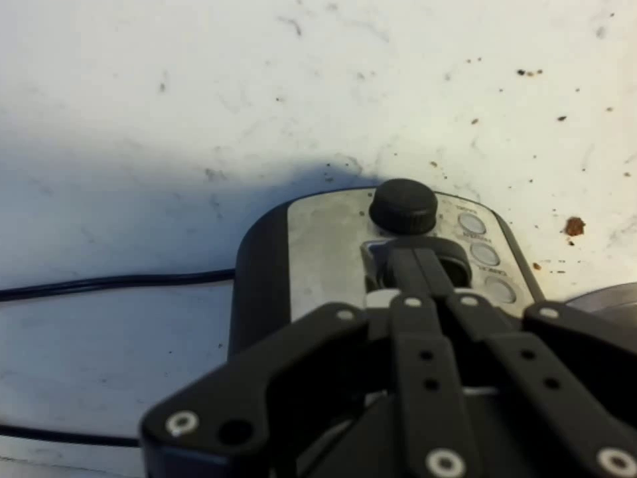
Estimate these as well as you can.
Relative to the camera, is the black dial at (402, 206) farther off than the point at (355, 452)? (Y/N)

Y

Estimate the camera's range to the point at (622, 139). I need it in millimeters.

231mm

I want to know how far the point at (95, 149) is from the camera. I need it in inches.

9.0in

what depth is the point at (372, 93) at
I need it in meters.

0.213m

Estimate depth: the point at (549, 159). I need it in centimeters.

23.6cm

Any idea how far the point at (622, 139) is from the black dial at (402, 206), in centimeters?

12.4cm

